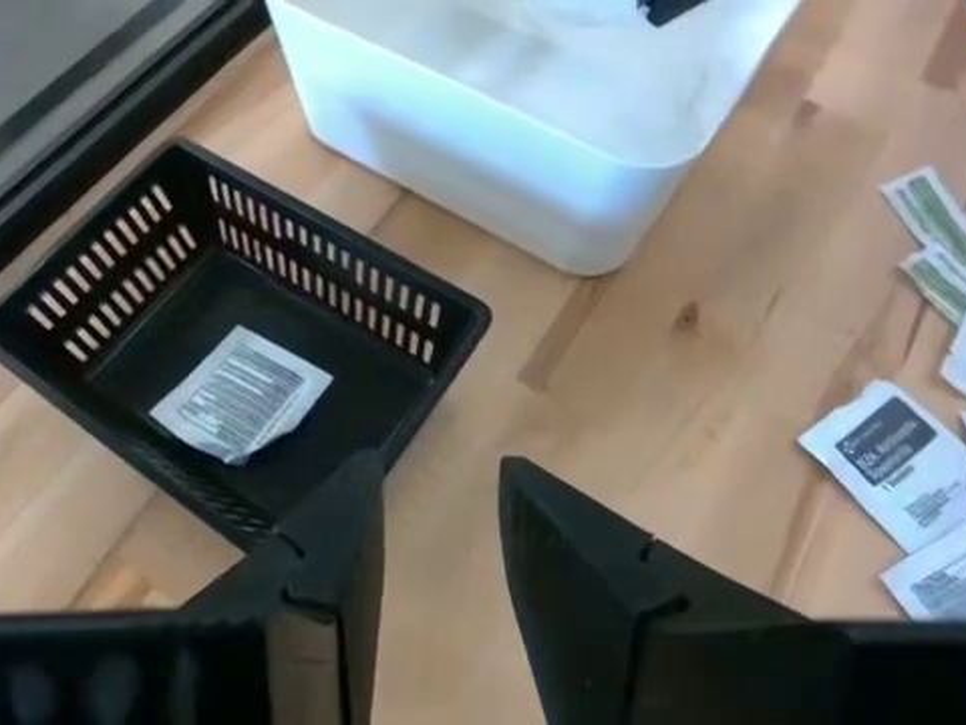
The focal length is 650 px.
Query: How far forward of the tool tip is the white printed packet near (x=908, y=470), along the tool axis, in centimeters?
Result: Approximately 12.4 centimeters
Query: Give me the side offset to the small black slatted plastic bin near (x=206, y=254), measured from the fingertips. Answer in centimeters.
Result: Left: 9.4 centimeters
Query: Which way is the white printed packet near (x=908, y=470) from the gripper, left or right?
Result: Right
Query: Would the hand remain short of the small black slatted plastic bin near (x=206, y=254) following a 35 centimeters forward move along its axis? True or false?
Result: False
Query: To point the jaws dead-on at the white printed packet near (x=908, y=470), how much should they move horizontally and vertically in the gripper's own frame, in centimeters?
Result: Right: 18.9 centimeters, then down: 6.6 centimeters
